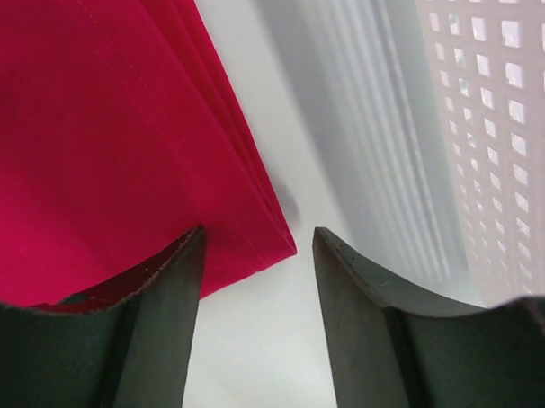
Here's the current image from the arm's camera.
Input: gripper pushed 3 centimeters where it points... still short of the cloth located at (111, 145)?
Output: No.
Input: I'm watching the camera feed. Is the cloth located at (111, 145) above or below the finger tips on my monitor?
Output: Above.
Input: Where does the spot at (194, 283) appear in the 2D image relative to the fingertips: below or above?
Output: Below.
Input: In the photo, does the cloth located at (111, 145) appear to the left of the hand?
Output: Yes.
